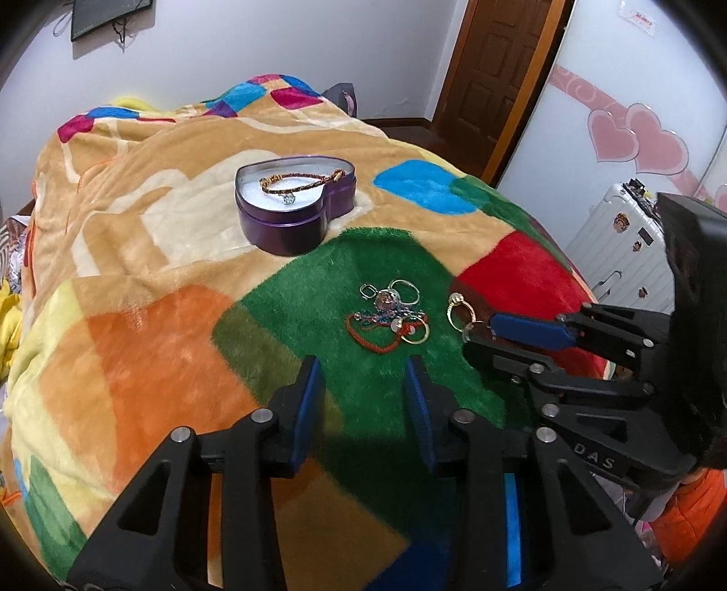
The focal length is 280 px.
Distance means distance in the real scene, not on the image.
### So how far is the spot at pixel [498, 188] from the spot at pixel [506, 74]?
93.4cm

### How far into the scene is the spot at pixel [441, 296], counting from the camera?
17.8cm

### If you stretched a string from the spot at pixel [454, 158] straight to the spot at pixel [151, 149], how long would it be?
186.4cm

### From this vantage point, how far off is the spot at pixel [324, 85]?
128.4cm

